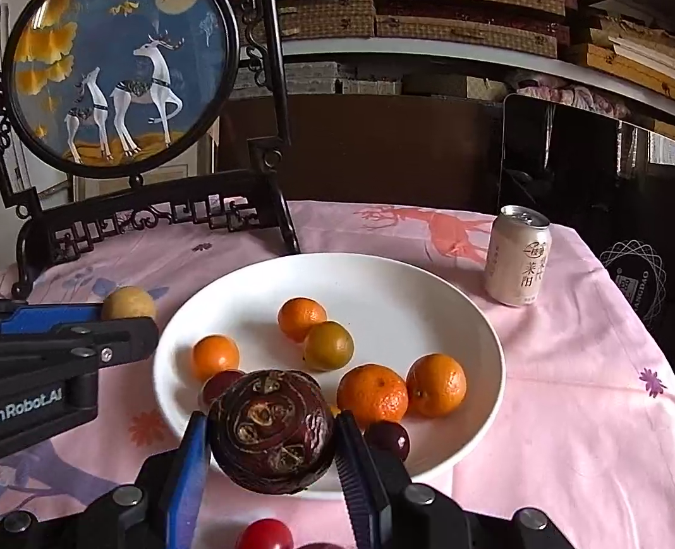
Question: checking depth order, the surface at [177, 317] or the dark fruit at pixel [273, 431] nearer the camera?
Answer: The dark fruit at pixel [273, 431] is in front.

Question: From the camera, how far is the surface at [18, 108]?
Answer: Its depth is about 34.0 centimetres.

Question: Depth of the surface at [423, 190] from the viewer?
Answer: It's about 110.3 centimetres away.

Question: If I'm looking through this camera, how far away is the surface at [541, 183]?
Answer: Estimated at 95.7 centimetres.

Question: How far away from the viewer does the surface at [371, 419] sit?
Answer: Close to 21.8 centimetres.

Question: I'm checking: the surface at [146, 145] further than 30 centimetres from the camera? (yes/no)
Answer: Yes.

